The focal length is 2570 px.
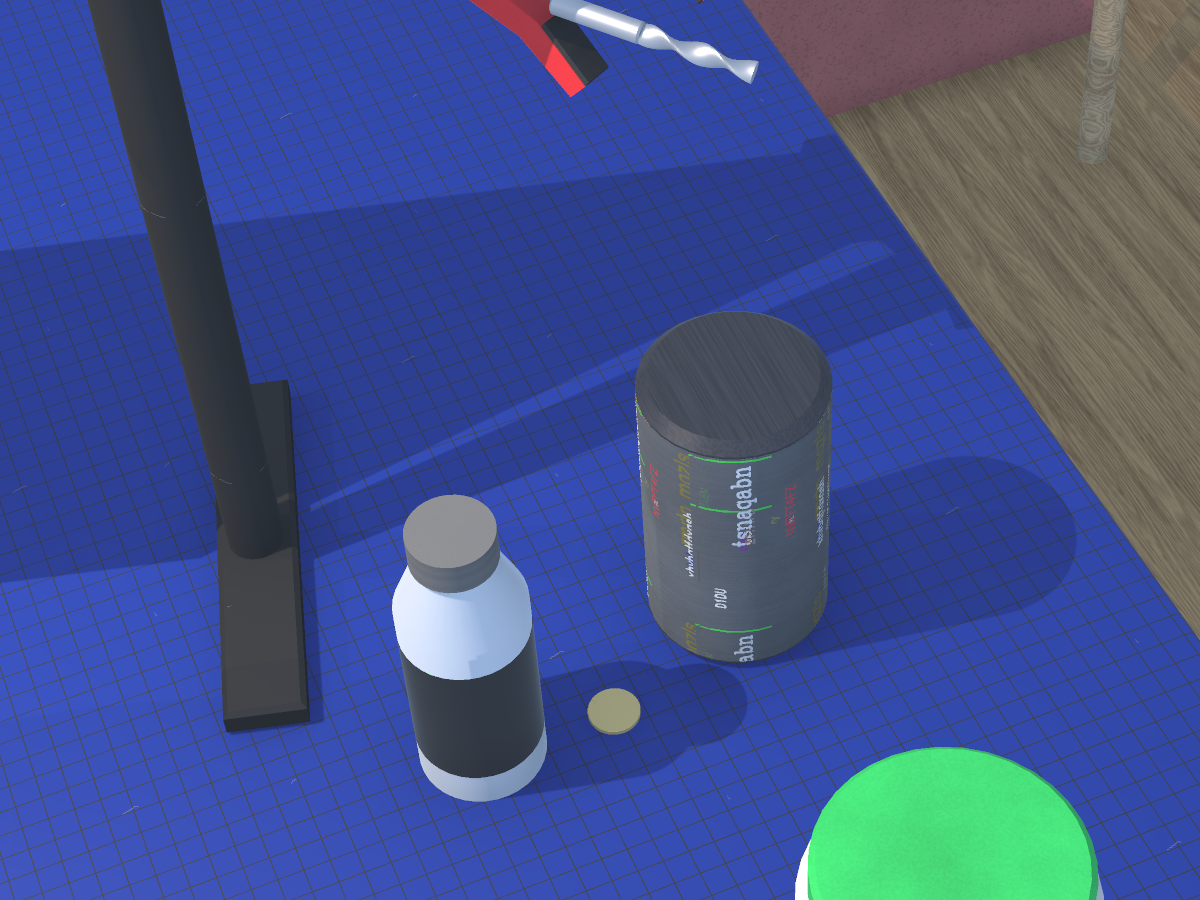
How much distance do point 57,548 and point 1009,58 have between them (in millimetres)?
1619

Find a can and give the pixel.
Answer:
(735,483)

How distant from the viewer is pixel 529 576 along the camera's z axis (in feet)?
3.147

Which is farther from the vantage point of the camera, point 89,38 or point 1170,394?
point 1170,394

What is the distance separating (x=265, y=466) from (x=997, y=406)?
286mm

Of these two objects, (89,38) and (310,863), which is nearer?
(310,863)

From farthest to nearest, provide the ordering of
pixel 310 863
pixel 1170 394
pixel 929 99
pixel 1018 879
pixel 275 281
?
pixel 929 99
pixel 1170 394
pixel 275 281
pixel 310 863
pixel 1018 879

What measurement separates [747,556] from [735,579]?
0.013 meters

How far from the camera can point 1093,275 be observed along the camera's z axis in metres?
2.240

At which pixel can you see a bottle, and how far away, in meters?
(468, 653), 0.831 meters

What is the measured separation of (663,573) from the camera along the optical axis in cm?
90.5

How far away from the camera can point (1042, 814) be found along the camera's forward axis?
0.722 meters

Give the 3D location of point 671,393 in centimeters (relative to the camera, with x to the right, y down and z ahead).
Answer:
(2.4, -1.9, 85.1)

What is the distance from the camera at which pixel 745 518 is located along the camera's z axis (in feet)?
2.824

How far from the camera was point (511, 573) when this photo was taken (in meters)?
0.837

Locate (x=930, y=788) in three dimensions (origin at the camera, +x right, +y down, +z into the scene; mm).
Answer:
(94, 96, 729)

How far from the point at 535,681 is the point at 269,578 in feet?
0.432

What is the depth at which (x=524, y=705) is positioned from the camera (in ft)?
2.845

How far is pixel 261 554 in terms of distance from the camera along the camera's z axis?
37.58 inches
